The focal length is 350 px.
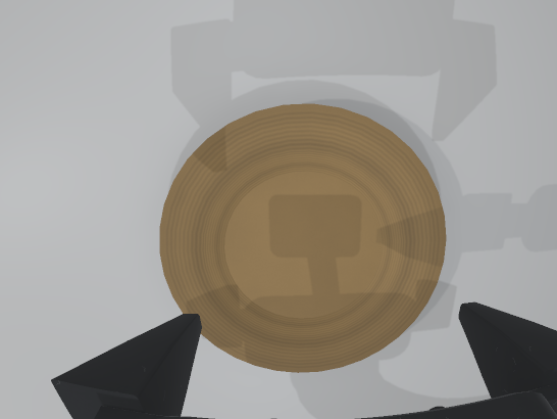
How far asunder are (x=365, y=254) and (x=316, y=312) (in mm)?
45

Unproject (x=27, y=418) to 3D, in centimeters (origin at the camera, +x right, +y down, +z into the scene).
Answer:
(-27.8, 22.2, 25.7)

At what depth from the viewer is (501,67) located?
0.521 feet

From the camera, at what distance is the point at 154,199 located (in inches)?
7.37

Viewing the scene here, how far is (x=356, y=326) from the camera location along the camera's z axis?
7.59 inches

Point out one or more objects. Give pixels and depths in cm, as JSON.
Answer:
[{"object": "plate", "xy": [303, 237], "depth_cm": 18.6}]

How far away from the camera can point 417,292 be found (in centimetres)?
18.2

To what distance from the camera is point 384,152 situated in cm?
16.3

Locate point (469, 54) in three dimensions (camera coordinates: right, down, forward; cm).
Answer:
(10.5, -8.7, 15.8)

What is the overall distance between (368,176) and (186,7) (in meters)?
0.132

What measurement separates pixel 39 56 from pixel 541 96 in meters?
0.311

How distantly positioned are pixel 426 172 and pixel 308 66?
80 mm

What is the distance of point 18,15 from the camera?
0.517ft

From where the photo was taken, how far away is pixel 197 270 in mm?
185

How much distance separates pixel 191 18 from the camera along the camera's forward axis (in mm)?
160
